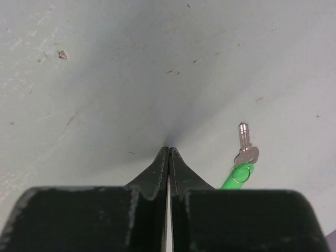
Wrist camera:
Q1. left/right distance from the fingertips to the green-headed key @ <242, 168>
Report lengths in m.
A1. Right: 0.070 m

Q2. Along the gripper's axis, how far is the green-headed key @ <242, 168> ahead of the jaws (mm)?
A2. 11 mm

